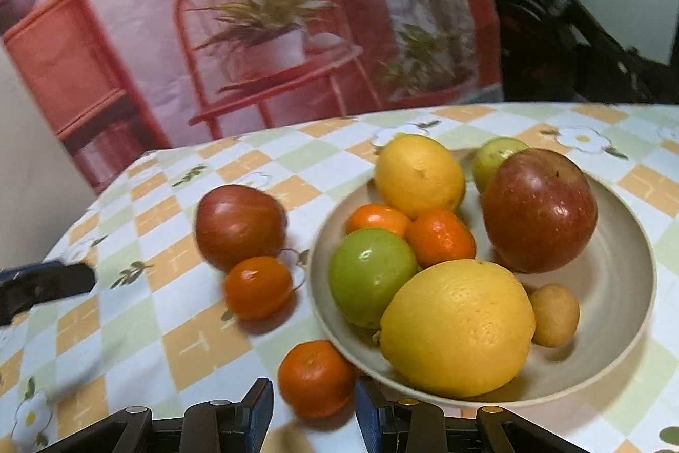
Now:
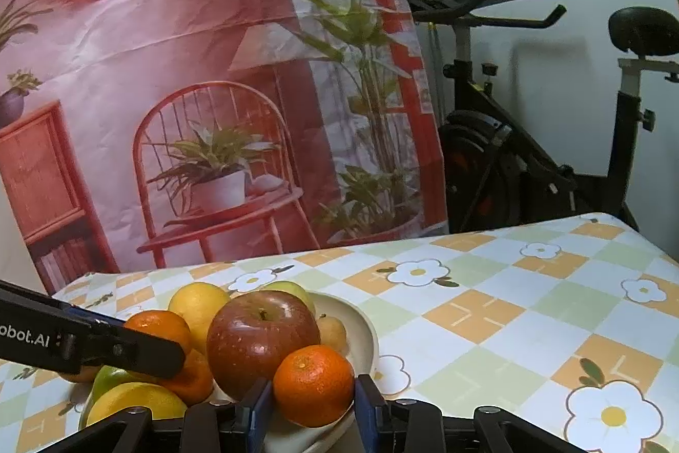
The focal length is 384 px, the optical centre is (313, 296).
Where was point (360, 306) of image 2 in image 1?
hidden
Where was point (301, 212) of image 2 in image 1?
[362, 70]
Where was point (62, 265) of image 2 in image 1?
[104, 152]
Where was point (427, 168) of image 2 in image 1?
[482, 31]
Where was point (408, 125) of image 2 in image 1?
out of view
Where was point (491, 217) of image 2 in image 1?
[546, 83]
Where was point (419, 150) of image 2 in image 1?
[475, 13]
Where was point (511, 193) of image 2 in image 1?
[568, 63]
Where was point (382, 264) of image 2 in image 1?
[539, 126]
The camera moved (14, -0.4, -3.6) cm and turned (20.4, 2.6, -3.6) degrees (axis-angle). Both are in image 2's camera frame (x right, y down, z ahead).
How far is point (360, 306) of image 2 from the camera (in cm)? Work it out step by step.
Match in image 1: hidden, so can't triangulate
Estimated depth ≈ 30.8 cm
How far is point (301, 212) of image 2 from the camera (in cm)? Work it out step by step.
Match in image 1: (362, 70)
Lens distortion: too large to triangulate
Estimated depth ≈ 103.7 cm
